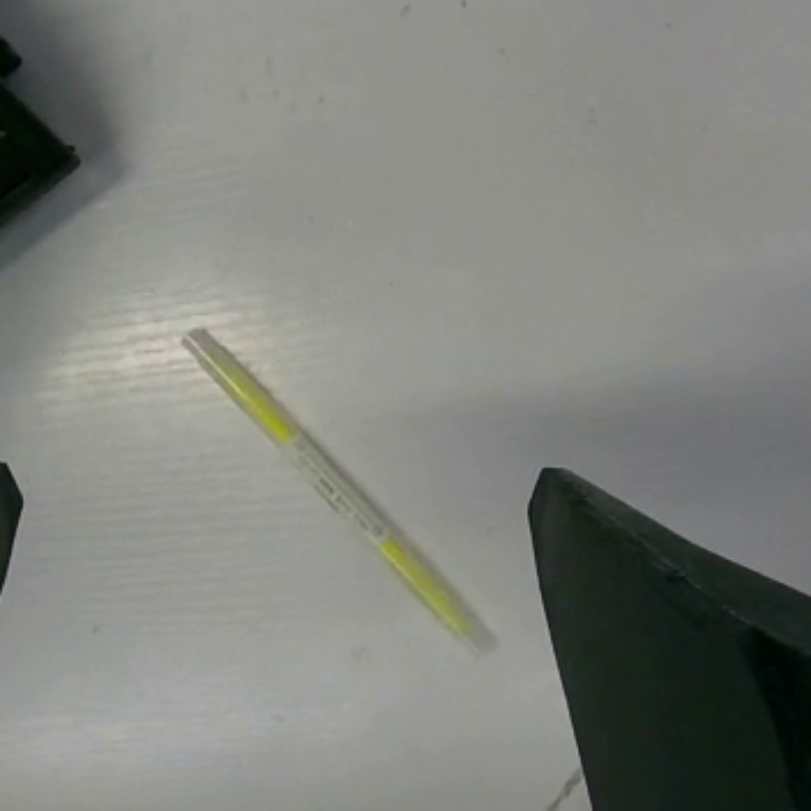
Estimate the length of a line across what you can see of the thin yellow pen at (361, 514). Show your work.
Real span ≈ 15.5 cm
Opposite edges: (190, 332), (489, 649)
Span in pixels = √((489 - 190)² + (649 - 332)²) = 436 px
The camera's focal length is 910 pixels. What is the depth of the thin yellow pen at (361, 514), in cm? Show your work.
Distance from the camera = focal length × real span / span in pixels = 910 × 15.5 / 436 = 32.4 cm
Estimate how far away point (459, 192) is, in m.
0.314
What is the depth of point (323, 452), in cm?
32.5
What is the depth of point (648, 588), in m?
0.098
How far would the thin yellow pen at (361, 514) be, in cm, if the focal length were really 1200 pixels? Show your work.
Distance from the camera = focal length × real span / span in pixels = 1200 × 15.5 / 436 = 42.7 cm
